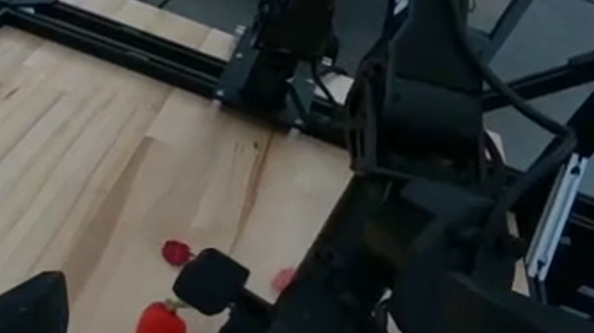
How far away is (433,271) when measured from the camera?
292 millimetres

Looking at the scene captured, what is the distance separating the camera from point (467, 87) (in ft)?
1.19

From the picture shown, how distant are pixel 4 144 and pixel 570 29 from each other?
4044 millimetres

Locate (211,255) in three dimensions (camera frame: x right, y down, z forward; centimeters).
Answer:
(-6.0, 6.3, 39.4)

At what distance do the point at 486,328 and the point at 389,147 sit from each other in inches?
10.16

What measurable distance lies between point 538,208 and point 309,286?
1.713 feet

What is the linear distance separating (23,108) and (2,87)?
4.7 cm

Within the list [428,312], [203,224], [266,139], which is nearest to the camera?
[428,312]

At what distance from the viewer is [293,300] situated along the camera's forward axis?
345 mm

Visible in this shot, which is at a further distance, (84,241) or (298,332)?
(84,241)

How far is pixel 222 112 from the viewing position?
2.504 feet

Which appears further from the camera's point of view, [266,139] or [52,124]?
[266,139]

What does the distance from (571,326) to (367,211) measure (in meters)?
0.25

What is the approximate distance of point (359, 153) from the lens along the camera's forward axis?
35.3 cm

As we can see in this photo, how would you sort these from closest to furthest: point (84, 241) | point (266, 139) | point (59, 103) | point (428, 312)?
point (428, 312)
point (84, 241)
point (59, 103)
point (266, 139)

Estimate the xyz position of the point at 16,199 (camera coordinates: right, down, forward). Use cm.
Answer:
(-27.6, 3.1, 52.9)

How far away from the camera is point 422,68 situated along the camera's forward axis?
358mm

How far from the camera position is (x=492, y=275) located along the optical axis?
11.85 inches

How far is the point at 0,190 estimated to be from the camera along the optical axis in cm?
53.0

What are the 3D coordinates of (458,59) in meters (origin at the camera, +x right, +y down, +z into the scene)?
(0.093, -0.063, 0.365)

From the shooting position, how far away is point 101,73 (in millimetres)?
737

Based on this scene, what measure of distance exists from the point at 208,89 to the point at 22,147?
27.1 centimetres

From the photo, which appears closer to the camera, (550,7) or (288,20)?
(288,20)
